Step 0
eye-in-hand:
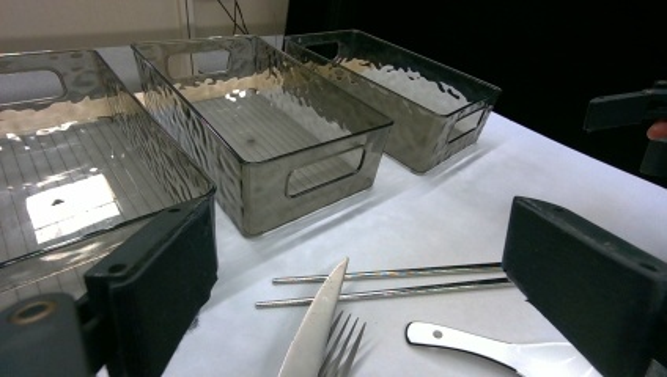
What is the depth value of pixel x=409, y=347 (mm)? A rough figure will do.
approx. 228 millimetres
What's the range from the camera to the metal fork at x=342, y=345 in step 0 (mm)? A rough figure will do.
approx. 221 millimetres
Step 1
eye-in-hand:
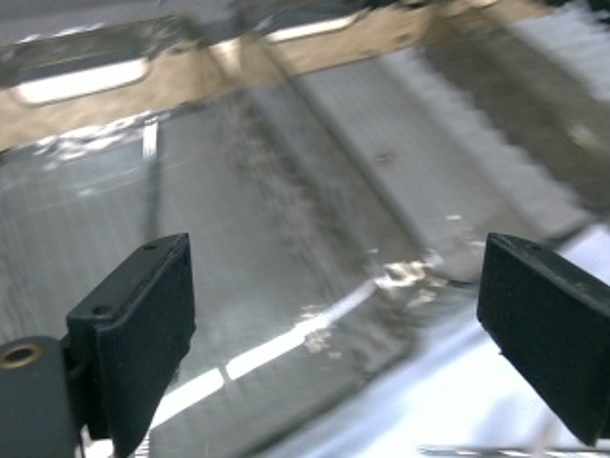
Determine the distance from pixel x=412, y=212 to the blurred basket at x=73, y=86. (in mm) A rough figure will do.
approx. 253 millimetres
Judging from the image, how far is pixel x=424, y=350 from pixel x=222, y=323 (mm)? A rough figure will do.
approx. 122 millimetres
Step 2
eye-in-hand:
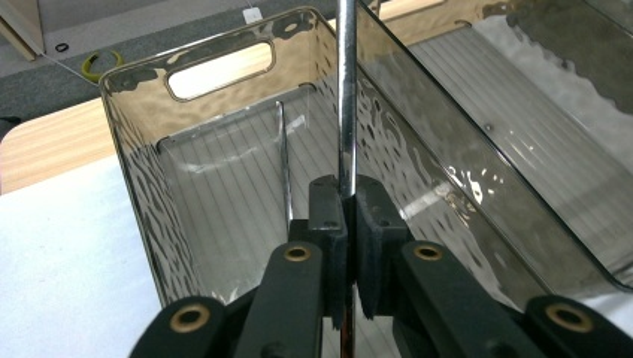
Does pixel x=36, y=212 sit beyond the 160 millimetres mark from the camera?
yes
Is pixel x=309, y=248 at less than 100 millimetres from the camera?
yes
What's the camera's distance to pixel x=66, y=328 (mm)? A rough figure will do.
approx. 202 millimetres
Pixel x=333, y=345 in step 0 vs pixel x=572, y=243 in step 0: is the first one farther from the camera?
yes
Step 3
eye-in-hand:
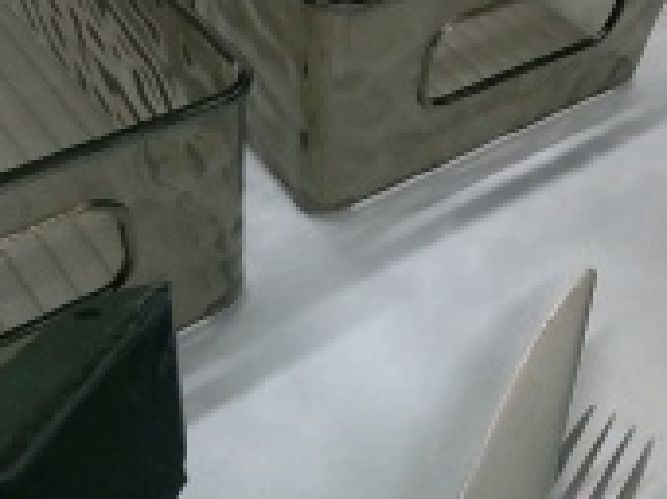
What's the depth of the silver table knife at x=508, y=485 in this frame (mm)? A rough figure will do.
approx. 187 millimetres
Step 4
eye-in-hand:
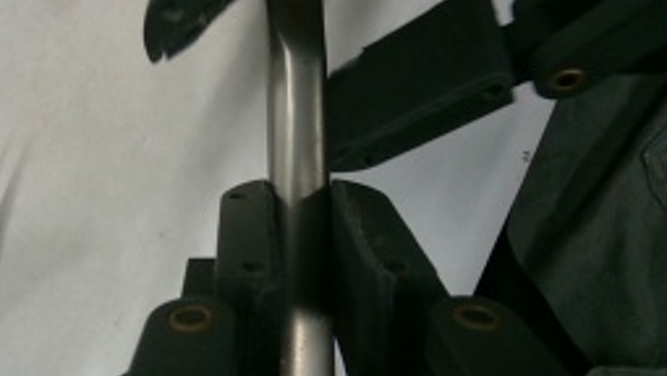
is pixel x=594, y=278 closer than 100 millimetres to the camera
no
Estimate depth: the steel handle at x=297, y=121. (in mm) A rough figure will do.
approx. 87 millimetres
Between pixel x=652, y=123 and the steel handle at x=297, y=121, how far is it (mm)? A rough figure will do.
approx. 218 millimetres
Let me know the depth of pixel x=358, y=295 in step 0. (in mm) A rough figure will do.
approx. 253 millimetres
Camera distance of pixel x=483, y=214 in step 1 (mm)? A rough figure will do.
approx. 312 millimetres
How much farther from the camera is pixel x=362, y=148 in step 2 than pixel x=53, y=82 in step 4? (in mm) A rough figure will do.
120 millimetres
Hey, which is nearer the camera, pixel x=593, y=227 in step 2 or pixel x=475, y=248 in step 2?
pixel x=475, y=248 in step 2
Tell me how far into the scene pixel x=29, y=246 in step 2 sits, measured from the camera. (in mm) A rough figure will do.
approx. 228 millimetres
